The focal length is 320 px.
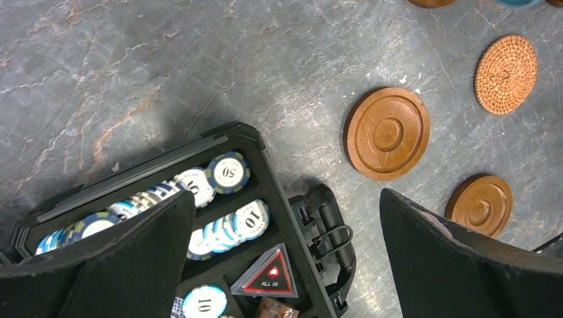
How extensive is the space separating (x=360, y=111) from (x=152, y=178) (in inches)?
8.60

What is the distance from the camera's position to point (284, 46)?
31.6cm

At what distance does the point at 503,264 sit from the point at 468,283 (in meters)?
0.01

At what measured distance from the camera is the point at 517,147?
17.34 inches

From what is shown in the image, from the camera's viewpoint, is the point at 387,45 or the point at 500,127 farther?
the point at 500,127

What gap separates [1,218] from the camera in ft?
0.94

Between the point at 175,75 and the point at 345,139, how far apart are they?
0.613 ft

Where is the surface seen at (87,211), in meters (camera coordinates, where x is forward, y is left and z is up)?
(0.258, 0.154, -0.042)

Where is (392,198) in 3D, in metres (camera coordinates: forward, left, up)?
(0.129, -0.045, -0.016)

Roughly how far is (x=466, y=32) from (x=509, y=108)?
122mm

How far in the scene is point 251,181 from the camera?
0.30 meters

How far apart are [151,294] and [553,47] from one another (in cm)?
54.4

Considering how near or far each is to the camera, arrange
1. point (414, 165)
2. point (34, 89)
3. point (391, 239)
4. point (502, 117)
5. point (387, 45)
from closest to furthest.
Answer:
1. point (391, 239)
2. point (34, 89)
3. point (387, 45)
4. point (414, 165)
5. point (502, 117)

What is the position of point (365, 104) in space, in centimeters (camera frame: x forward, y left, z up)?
(34.6, -9.2, 5.9)

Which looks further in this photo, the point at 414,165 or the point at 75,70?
the point at 414,165

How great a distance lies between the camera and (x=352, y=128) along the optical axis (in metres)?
0.35

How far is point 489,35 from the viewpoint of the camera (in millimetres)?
379

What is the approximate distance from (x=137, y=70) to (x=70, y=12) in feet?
0.21

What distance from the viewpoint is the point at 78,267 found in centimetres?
6.9

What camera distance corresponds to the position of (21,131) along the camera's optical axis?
0.27 metres

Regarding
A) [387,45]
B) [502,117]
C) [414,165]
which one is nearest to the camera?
[387,45]

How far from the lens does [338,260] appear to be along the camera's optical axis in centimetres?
37.9

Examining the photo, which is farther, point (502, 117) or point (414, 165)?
point (502, 117)
